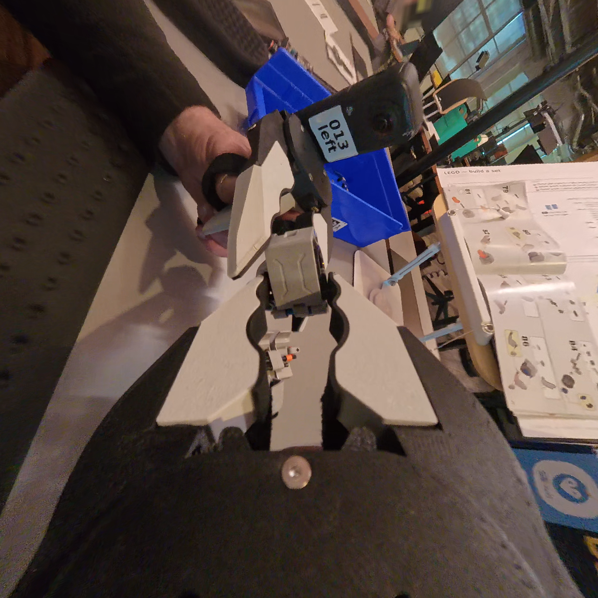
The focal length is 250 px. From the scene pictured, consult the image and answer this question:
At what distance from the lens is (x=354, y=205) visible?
0.38 metres

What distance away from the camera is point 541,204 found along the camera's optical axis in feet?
1.33

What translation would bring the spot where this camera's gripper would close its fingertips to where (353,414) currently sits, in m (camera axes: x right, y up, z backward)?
(0.015, -0.047, 0.083)

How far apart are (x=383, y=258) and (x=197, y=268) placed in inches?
17.76

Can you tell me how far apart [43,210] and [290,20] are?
942mm

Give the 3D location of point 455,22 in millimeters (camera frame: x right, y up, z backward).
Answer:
(3040, 5381, -4884)

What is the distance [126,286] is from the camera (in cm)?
22.2

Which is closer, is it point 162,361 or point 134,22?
point 162,361

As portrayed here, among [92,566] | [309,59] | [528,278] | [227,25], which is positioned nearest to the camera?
[92,566]

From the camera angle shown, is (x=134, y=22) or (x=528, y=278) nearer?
(x=134, y=22)

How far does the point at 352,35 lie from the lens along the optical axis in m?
1.25

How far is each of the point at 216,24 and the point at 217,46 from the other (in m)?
0.02

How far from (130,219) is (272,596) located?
0.29 m

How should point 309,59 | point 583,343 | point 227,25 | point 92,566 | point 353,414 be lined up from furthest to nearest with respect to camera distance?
point 309,59 → point 227,25 → point 583,343 → point 353,414 → point 92,566

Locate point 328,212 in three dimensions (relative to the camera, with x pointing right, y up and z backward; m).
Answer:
(0.026, 0.076, -0.222)

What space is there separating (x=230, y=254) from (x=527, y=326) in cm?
37.2

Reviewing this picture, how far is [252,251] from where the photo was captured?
11.9cm

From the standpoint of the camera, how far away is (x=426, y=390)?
0.07 meters

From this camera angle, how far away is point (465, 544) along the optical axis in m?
0.04

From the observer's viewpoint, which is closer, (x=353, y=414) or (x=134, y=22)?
(x=353, y=414)

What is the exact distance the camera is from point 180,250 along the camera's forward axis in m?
0.27

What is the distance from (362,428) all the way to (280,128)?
0.19 meters

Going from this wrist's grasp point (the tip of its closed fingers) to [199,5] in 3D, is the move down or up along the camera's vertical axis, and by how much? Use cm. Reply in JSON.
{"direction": "up", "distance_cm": 40.9}

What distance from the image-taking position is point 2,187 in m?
0.17

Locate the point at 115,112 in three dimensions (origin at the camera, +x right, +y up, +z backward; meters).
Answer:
(-0.179, 0.182, -0.245)

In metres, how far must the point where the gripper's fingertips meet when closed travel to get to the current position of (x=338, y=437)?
0.25

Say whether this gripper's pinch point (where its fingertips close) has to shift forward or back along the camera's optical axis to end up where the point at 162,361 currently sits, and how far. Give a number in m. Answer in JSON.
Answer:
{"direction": "back", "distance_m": 0.075}
